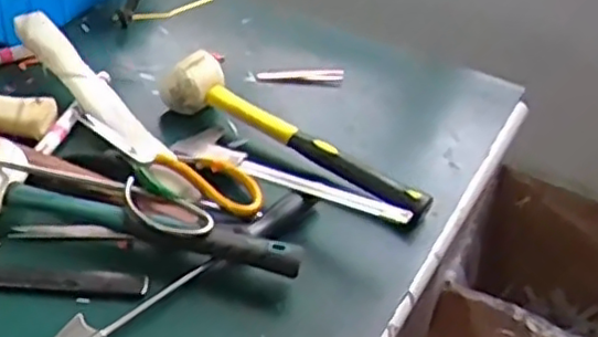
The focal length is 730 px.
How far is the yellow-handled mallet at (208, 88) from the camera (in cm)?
67.4
